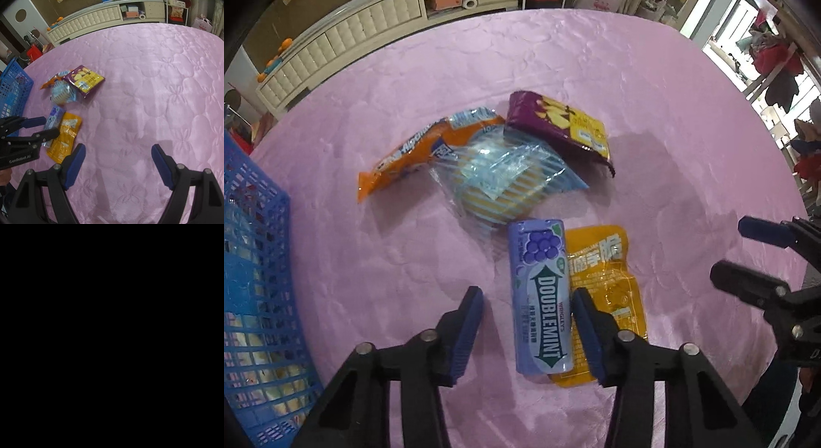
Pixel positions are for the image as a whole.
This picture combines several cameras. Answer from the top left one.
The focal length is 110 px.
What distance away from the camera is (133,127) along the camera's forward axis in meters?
0.158

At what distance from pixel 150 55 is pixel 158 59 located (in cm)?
2.4

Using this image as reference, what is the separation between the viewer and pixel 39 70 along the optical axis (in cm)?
33.4

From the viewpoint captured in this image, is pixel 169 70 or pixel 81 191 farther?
pixel 169 70

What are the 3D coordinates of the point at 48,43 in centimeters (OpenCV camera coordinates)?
(-128.9, -137.3, 148.5)

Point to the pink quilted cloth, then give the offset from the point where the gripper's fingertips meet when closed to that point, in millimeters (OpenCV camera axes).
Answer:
(169, 86), offset (94, -90, 39)

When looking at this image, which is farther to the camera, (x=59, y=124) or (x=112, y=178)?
(x=59, y=124)

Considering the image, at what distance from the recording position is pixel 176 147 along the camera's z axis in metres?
0.128

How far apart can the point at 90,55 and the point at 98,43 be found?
6.5cm

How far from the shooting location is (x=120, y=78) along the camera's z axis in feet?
0.654

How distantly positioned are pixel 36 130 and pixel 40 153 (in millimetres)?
61

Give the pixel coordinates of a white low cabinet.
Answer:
[90,19]

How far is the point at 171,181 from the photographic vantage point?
0.056 metres

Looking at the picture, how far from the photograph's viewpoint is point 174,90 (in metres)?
0.161

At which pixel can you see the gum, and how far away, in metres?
(53, 119), 0.180 metres

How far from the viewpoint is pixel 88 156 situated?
6.25 inches

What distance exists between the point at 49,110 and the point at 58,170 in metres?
0.194

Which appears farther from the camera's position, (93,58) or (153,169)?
(93,58)

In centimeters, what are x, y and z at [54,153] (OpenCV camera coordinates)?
(-10.9, 7.7, 16.6)

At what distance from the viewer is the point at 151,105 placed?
0.534 ft
